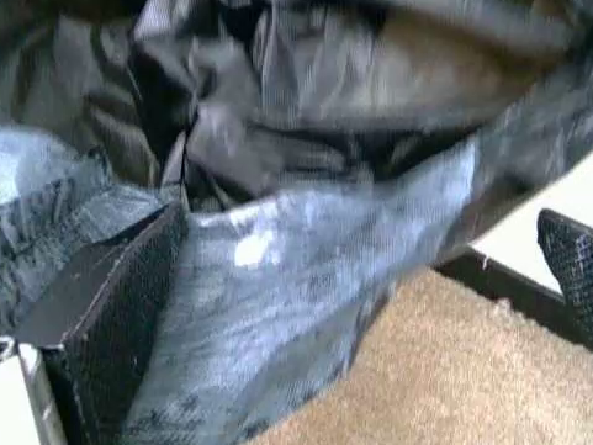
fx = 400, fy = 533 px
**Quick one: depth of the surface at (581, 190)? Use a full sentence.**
The surface at (581, 190) is at a depth of 452 millimetres.

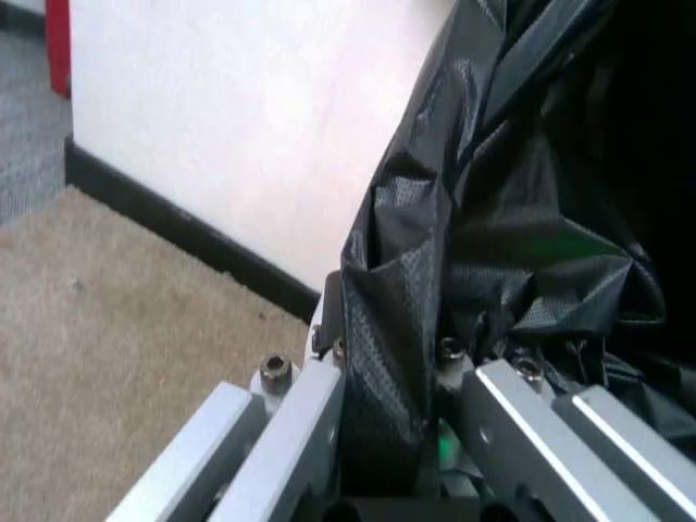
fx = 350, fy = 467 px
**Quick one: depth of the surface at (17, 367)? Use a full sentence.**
The surface at (17, 367) is at a depth of 363 millimetres.

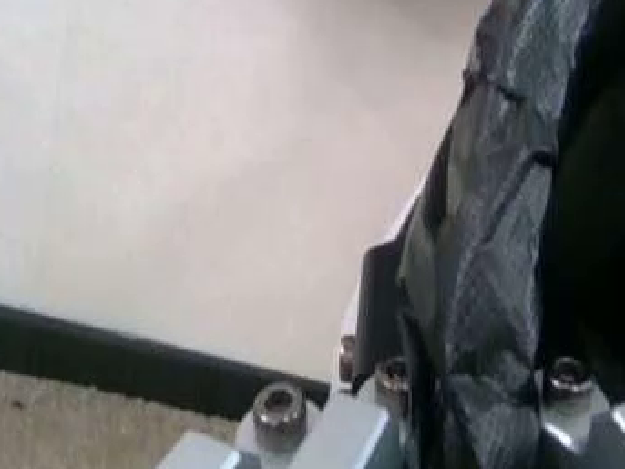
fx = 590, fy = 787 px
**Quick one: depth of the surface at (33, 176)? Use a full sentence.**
The surface at (33, 176) is at a depth of 522 millimetres.

